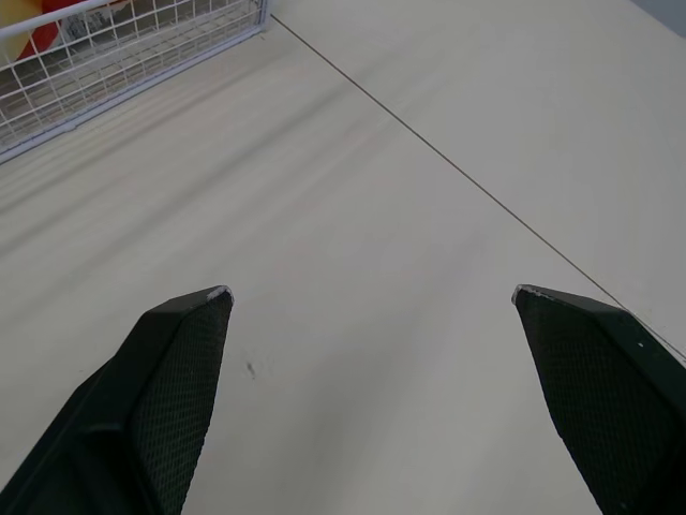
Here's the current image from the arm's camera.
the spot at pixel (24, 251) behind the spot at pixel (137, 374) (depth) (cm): 13.9
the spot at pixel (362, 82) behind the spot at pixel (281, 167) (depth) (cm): 4.1
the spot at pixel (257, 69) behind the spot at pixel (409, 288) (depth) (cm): 5.1
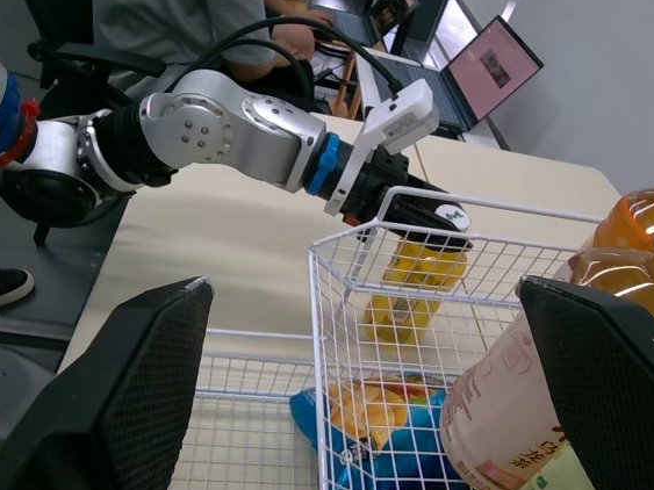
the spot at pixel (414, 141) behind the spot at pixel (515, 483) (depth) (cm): 12.0
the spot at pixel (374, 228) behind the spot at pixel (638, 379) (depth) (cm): 20.0
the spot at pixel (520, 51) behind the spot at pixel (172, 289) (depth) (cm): 97.0
